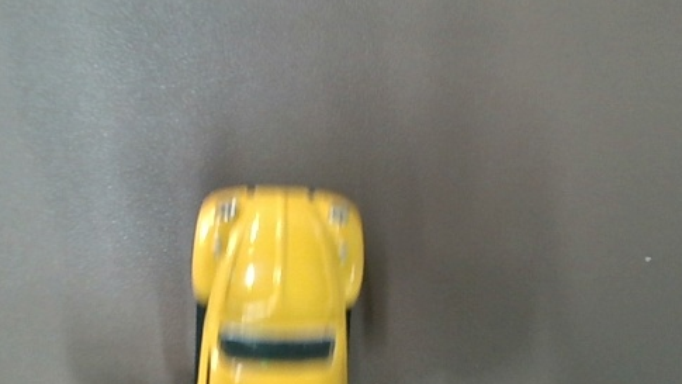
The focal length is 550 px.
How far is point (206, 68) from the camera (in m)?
0.160
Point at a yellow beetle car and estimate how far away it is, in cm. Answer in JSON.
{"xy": [277, 262], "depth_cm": 13.3}
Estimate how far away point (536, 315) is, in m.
0.177
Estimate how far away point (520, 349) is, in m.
0.178
